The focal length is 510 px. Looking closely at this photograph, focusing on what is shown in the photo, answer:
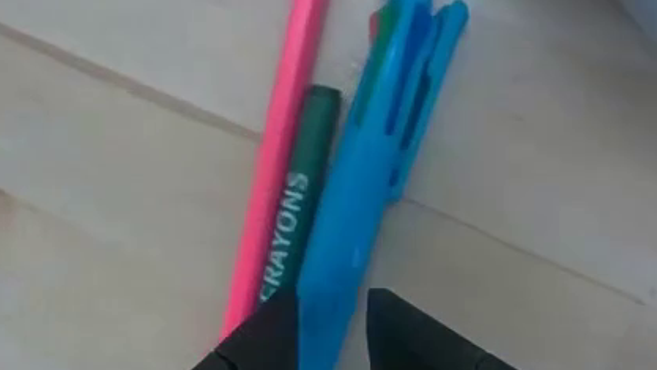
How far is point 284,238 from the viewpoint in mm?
118

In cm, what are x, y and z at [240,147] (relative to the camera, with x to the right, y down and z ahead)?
(-2.2, -0.9, 12.7)

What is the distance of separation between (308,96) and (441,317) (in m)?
0.060

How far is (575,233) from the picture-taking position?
0.116 meters

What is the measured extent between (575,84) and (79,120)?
0.122 meters

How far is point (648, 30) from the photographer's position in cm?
11.1

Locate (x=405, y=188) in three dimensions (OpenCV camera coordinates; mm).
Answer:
(18, 1, 121)

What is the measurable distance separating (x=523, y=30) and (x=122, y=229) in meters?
0.109

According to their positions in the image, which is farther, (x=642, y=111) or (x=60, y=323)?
(x=60, y=323)

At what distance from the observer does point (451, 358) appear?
73mm

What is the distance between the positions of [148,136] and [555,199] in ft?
0.324

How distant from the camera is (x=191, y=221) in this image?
5.09 inches

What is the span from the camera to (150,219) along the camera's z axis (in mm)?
131

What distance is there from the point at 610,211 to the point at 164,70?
11.0 cm

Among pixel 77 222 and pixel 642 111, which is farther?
pixel 77 222

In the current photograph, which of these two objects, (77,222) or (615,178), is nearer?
(615,178)

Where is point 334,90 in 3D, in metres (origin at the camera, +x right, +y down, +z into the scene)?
(0.001, -0.021, 0.119)

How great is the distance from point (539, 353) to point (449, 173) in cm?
4.5

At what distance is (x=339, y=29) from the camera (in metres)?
0.124

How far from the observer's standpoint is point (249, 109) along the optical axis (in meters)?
0.127

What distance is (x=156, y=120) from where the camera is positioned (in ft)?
0.430
